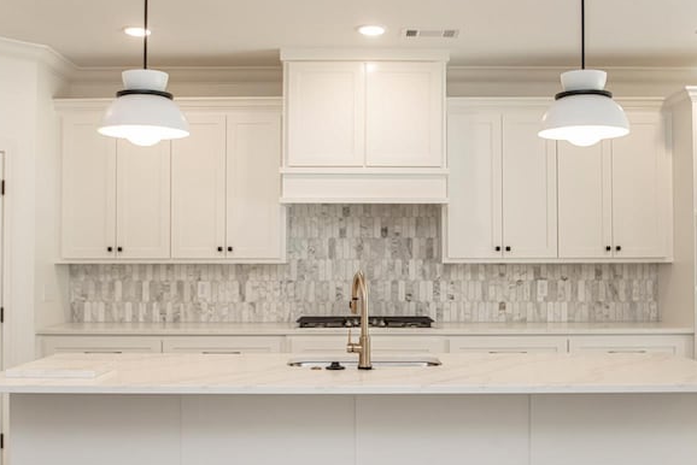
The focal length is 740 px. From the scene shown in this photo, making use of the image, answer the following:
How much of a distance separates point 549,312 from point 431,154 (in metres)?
1.47

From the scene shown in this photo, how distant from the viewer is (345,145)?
4.70 meters

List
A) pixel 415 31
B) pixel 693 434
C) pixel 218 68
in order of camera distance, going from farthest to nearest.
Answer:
pixel 218 68, pixel 415 31, pixel 693 434

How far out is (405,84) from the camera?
186 inches

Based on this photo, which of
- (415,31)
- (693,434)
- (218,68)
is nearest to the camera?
(693,434)

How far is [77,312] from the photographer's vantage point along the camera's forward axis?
5.21 m

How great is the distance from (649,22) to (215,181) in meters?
2.81

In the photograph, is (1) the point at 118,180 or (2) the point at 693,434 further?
(1) the point at 118,180

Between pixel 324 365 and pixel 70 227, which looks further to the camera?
pixel 70 227

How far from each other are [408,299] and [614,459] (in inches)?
97.4

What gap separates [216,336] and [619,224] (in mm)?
2719

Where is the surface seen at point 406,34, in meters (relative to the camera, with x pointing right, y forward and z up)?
(0.35, 4.40, 1.18)

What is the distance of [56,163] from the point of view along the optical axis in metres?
4.92

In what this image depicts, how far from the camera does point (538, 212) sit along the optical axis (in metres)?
4.88

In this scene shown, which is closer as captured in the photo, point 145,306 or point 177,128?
point 177,128

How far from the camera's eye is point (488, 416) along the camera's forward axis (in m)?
2.81

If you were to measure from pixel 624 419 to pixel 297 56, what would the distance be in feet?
9.71

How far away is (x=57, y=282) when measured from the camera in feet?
16.4

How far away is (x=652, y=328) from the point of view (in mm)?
4713

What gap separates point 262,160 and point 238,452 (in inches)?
96.5

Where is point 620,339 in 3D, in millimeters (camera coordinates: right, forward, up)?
(1716, 4660, -674)

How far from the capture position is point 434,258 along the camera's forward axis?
5195mm

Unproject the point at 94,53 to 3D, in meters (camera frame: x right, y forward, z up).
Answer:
(-1.64, 4.80, 1.16)
